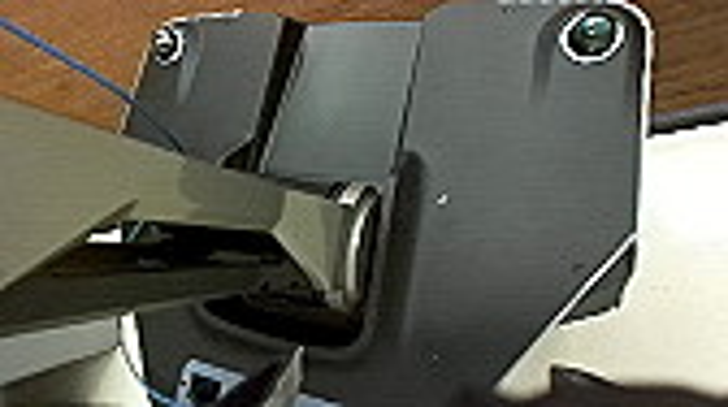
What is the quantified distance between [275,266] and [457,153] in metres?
0.225

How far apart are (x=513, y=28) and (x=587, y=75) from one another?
9.4 centimetres

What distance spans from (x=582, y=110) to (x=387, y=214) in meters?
0.221

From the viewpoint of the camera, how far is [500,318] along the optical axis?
1.204 ft

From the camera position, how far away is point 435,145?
1.377ft

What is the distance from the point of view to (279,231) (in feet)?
0.885

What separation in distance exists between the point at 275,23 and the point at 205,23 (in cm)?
11.3

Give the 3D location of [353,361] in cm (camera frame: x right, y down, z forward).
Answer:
(-1.0, 15.8, 39.1)

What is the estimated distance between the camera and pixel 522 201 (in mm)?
387

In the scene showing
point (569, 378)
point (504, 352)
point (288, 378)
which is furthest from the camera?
point (504, 352)

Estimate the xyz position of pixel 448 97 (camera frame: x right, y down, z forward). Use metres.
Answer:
(0.094, -0.117, 0.429)

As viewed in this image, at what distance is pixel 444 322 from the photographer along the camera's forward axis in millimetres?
378

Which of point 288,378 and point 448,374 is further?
point 448,374

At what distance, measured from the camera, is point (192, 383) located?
459 mm

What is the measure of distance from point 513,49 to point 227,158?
353 millimetres

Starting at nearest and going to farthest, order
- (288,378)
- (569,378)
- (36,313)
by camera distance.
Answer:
(569,378), (288,378), (36,313)

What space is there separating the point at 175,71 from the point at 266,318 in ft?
1.206

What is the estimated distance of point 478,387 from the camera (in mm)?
345

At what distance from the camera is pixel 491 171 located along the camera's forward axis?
0.400 metres

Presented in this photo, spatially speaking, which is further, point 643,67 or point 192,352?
point 192,352

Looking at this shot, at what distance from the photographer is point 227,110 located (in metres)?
0.510

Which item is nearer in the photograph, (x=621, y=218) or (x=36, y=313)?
(x=36, y=313)

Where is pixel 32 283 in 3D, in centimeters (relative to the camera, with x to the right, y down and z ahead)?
(-12.6, 3.1, 14.9)
